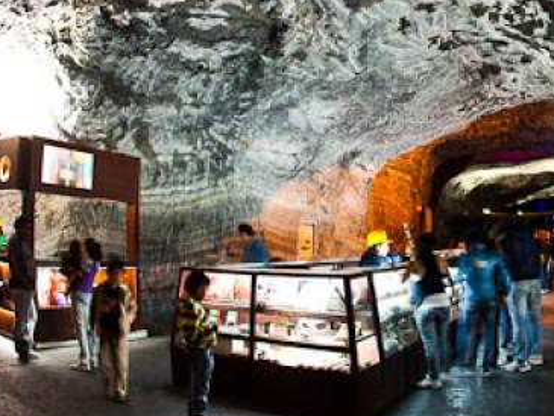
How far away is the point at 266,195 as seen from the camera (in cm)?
1598

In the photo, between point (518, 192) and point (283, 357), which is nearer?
point (283, 357)

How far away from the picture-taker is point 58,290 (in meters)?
11.2

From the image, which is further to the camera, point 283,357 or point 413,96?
point 413,96

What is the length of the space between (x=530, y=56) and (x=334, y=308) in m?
7.23

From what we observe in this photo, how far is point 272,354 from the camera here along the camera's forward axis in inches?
286

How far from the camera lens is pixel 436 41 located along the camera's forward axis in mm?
12372

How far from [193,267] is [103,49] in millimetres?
6526

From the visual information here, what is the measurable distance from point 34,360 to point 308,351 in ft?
14.3

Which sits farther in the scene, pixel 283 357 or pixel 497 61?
pixel 497 61

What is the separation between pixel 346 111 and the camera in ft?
49.3

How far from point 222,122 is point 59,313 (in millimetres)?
5290

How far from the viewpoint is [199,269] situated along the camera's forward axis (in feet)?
24.1

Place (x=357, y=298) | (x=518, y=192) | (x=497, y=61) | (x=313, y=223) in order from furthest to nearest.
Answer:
(x=518, y=192) → (x=313, y=223) → (x=497, y=61) → (x=357, y=298)

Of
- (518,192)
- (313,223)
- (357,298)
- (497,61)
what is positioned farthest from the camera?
(518,192)

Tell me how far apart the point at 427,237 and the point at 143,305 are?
7087 millimetres

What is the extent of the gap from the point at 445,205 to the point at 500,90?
974cm

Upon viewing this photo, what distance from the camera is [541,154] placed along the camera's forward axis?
20.0 m

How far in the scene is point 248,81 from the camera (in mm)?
14095

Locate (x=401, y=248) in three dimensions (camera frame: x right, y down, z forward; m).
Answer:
(3.22, 1.03, 18.65)

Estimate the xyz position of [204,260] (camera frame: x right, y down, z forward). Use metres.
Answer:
(-1.42, 1.02, 15.12)

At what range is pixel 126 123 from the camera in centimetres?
1415

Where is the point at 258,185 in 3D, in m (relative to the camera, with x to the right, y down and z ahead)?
(-0.36, -0.49, 15.83)
